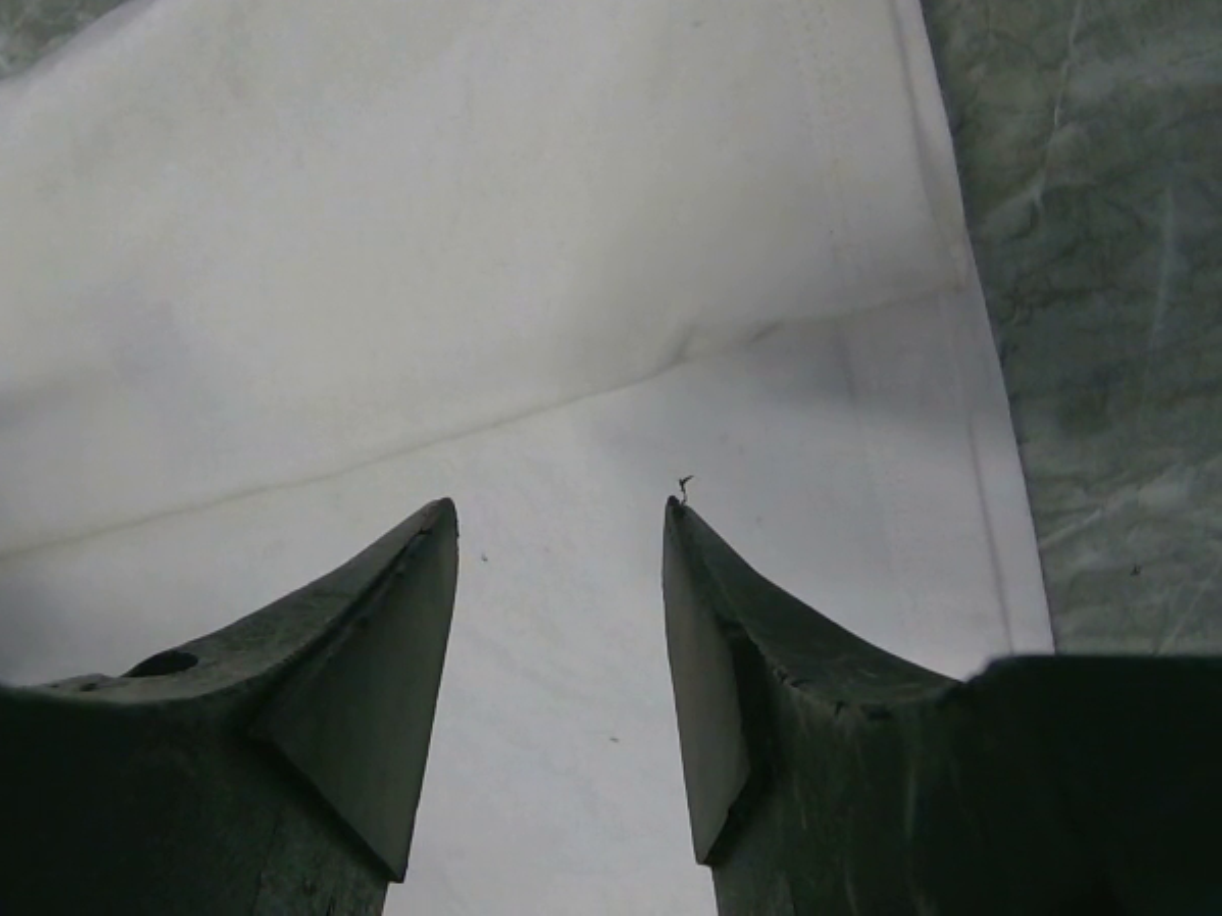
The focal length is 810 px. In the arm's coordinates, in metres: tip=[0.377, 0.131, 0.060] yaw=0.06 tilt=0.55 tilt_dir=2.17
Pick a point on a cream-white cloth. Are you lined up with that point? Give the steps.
Cream-white cloth: at (535, 231)
Where the gripper would land: (624, 426)
Offset right in the image ≈ -0.020 m
Offset up in the image ≈ 0.045 m
Image right, in the arm's axes = (cos(yaw), sin(yaw)) = (cos(0.06), sin(0.06)) = (0.998, 0.060)
Image up, in the arm's axes = (-sin(yaw), cos(yaw)) = (-0.060, 0.998)
Move = offset right × image right + offset up × image up = -0.020 × (0.998, 0.060) + 0.045 × (-0.060, 0.998) = (-0.023, 0.044) m
Target = tip + move = (0.377, 0.131) + (-0.023, 0.044) = (0.354, 0.175) m
Distance to move = √((-0.023)² + 0.044²) = 0.050 m
Lined up (within 0.02 m)? 0.050 ≥ 0.02, so no
